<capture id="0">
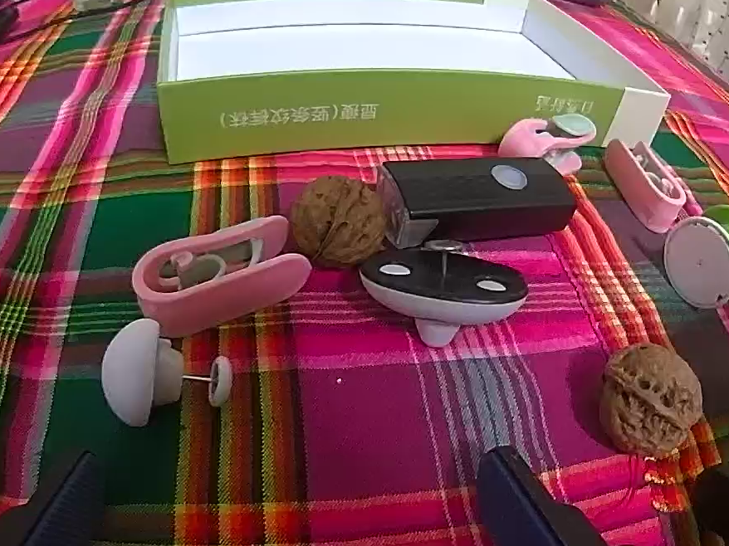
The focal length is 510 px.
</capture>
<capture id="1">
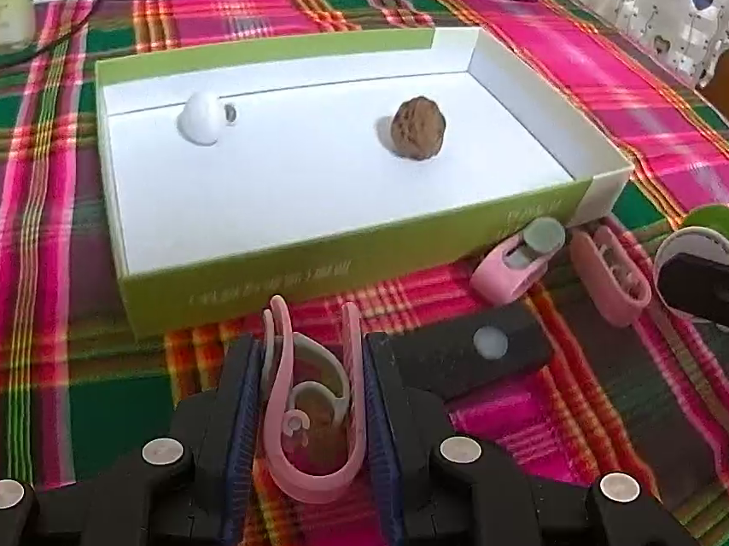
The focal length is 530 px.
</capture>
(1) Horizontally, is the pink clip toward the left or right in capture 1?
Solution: right
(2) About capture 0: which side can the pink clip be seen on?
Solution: left
